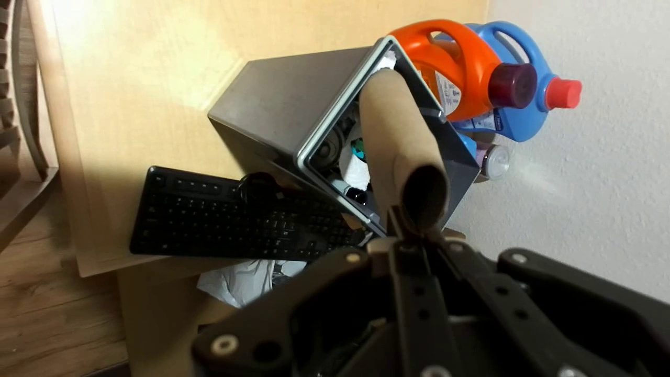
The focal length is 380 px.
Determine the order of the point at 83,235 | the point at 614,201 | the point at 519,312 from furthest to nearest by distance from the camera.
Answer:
1. the point at 614,201
2. the point at 83,235
3. the point at 519,312

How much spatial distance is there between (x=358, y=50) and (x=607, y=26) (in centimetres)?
67.1

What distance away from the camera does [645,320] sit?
93 mm

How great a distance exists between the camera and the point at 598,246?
0.831 meters

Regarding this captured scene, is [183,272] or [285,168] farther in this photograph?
[183,272]

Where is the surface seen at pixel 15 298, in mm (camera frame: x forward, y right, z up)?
(1256, -1052, -357)

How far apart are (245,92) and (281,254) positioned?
13.60 inches

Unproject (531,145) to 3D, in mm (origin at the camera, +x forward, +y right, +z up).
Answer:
(922, 463, 104)

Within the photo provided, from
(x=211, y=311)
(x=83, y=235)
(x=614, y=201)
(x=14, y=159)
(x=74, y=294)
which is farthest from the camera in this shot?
(x=74, y=294)

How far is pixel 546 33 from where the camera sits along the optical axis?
2.827 ft

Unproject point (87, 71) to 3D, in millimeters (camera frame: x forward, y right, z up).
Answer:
(527, -343, 161)

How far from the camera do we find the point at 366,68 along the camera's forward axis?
1.130 feet

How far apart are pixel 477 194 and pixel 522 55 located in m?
0.403

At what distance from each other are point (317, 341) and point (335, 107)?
258 mm

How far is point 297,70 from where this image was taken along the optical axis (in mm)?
462

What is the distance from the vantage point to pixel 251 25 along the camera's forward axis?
631mm

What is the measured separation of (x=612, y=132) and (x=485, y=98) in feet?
1.112

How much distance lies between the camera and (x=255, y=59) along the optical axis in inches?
24.29

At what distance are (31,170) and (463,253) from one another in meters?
0.801

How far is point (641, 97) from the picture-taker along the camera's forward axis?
737 mm

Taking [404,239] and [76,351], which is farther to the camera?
[76,351]

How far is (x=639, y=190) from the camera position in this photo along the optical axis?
759 mm

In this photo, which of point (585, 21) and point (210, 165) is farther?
point (585, 21)
